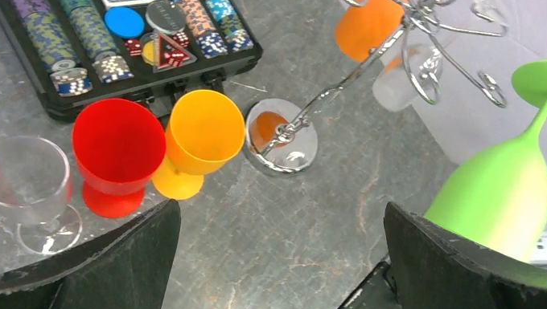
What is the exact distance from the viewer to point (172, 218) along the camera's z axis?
140mm

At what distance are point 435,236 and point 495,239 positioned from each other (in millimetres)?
189

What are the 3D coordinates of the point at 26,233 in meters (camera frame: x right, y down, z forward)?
(-0.282, 0.092, 0.404)

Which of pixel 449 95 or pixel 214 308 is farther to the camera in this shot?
pixel 449 95

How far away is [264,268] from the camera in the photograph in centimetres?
50.9

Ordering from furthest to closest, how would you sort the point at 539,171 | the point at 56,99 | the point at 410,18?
the point at 56,99 > the point at 410,18 > the point at 539,171

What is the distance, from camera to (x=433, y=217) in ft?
0.89

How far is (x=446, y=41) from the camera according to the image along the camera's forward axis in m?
0.74

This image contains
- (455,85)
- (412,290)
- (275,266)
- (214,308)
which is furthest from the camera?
(455,85)

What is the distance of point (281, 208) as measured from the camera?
22.00 inches

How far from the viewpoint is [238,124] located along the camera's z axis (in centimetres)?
39.5

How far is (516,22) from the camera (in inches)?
24.94

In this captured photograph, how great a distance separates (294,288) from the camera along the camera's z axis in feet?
1.70

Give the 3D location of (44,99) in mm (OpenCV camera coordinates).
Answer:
(-272, -65, 424)

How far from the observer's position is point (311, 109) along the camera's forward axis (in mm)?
499

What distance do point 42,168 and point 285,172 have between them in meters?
0.38

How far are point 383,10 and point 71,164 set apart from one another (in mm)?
446

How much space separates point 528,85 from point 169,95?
44.5cm

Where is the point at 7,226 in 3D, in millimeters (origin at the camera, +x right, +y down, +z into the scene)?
(-300, 82, 399)

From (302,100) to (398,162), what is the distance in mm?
245

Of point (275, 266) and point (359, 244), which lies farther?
point (359, 244)

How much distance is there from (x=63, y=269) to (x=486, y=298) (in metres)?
0.09

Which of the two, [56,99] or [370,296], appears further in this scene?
[370,296]
